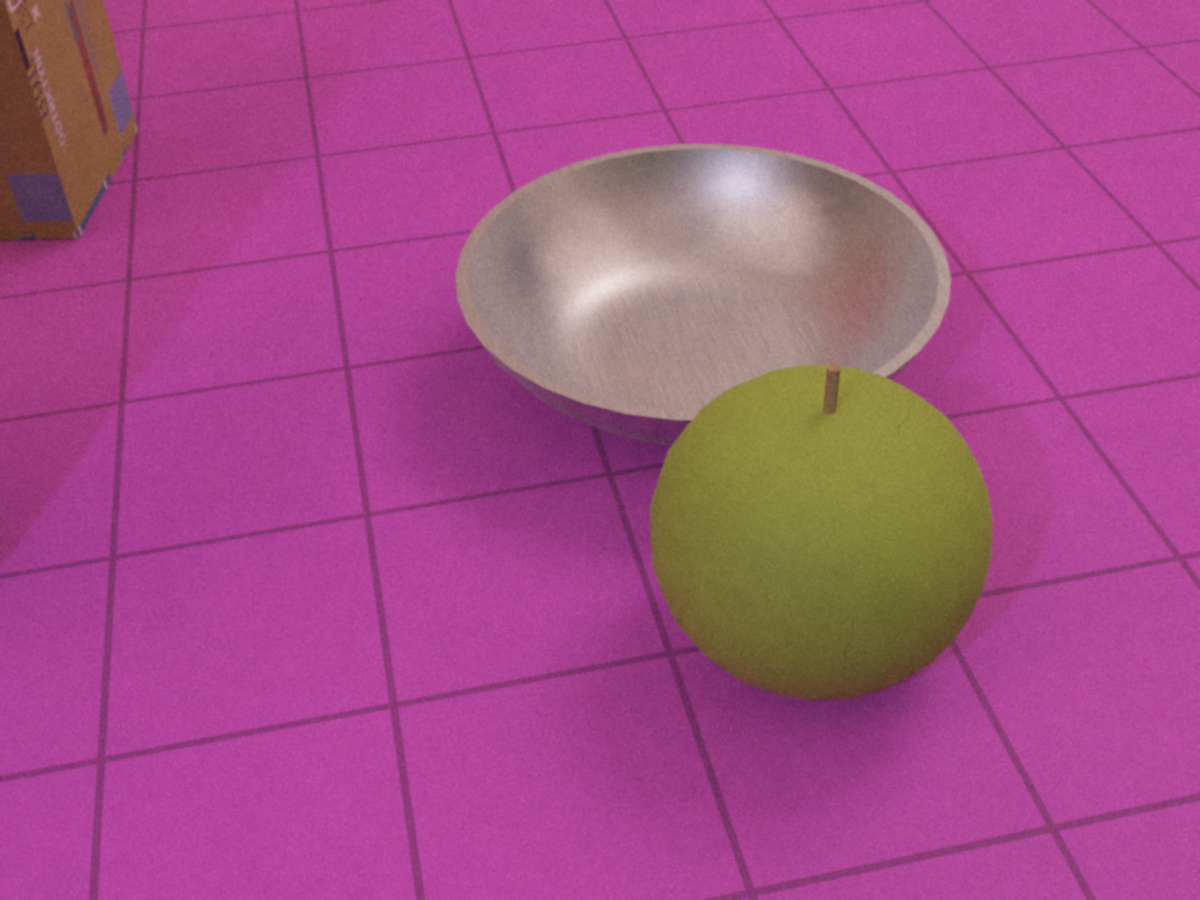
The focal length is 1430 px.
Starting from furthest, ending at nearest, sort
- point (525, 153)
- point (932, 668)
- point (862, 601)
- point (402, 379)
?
point (525, 153) > point (402, 379) > point (932, 668) > point (862, 601)

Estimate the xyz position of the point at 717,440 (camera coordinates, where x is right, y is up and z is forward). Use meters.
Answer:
(0.022, 0.002, 0.272)

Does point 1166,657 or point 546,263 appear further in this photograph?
point 546,263

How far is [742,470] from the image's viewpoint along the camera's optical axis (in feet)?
0.869

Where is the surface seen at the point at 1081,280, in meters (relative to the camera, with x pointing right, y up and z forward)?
(0.138, 0.048, 0.409)

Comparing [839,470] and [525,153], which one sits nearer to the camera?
[839,470]

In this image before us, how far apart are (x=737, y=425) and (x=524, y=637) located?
0.074 metres

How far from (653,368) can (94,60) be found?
0.217 m

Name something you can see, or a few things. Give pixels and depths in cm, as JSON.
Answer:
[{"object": "bowl", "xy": [695, 280], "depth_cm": 40.8}]

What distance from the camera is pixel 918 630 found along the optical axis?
10.40 inches

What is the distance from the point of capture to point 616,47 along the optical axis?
532 mm

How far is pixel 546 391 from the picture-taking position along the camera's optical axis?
0.330 meters

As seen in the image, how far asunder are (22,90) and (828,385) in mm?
268

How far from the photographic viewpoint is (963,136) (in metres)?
0.474

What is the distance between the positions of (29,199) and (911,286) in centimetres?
26.2

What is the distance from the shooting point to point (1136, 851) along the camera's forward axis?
0.878 feet

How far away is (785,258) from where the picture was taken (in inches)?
15.92

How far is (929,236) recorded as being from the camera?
0.372m
